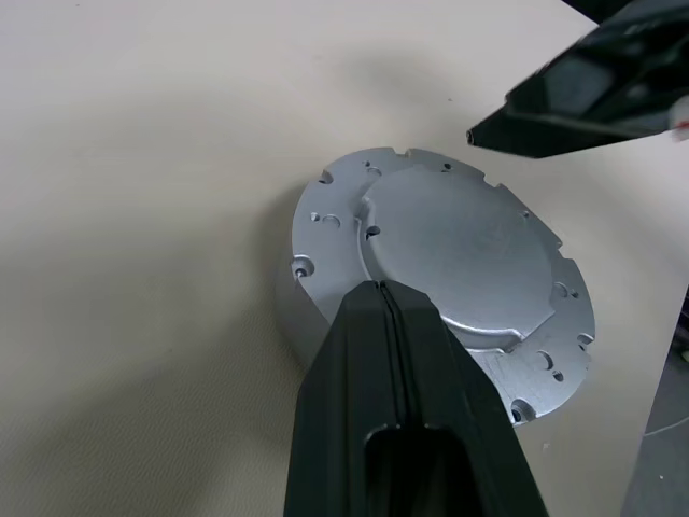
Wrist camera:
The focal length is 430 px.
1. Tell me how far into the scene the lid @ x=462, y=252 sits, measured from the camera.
About 12.3 cm.
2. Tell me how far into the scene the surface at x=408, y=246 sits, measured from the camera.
About 11.8 cm.
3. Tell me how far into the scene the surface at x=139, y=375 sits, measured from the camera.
About 10.5 cm.
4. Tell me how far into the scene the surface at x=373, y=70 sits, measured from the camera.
About 21.9 cm.
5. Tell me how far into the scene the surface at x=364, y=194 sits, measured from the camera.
About 12.8 cm.
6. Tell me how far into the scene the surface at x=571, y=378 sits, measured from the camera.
About 11.2 cm.
